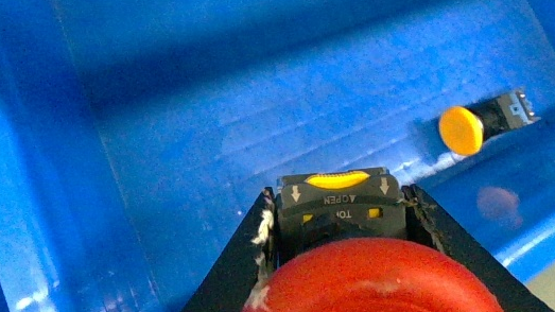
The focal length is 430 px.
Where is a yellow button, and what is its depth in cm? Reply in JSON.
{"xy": [460, 125], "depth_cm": 32.1}
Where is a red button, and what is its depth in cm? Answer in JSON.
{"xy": [363, 293], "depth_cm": 5.8}
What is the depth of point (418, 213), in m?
0.084
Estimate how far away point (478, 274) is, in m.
0.069
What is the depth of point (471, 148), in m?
0.316
